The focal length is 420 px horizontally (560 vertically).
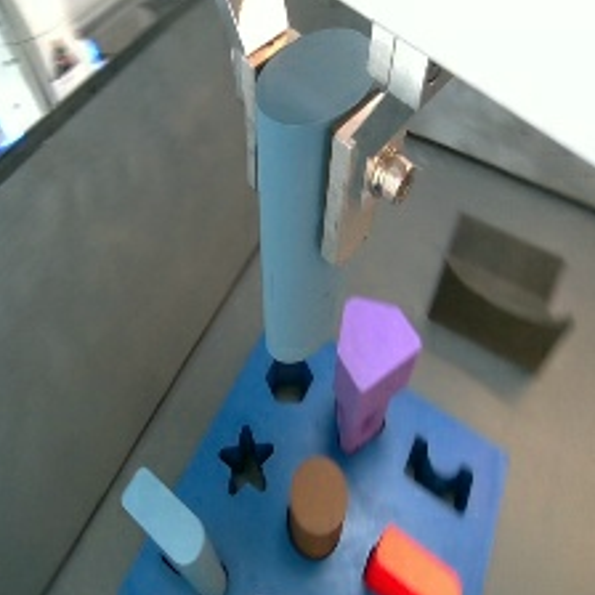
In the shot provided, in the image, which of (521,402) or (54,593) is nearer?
(54,593)

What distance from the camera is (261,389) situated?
1.248 feet

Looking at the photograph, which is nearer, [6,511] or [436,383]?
[6,511]

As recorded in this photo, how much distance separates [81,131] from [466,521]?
42.6 centimetres

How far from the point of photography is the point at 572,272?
1.684 feet

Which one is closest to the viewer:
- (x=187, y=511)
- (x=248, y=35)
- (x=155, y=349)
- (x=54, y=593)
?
(x=248, y=35)

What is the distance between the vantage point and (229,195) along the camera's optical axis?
1.619 feet

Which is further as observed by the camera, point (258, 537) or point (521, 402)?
point (521, 402)

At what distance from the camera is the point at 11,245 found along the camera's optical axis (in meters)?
0.341

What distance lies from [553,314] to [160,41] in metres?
0.499

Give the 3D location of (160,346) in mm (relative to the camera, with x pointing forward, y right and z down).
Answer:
(426, -142, 38)

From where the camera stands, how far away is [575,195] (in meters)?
0.554

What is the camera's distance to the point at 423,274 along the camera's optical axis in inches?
20.02

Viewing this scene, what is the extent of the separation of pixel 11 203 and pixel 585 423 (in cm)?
56.0

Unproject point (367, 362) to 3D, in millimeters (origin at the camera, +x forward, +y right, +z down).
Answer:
(277, 46, 32)

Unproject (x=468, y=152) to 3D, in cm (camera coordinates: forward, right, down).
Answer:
(59.3, 24.1, -15.3)

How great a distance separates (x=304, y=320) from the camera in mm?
177

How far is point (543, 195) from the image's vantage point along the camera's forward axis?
573 millimetres

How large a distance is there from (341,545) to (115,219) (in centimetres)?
30.4

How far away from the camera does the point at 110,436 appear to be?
0.386m

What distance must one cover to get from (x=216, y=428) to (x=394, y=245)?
28.8cm

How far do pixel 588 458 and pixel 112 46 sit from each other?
1.014m

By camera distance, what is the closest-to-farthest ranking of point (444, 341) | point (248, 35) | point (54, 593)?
1. point (248, 35)
2. point (54, 593)
3. point (444, 341)
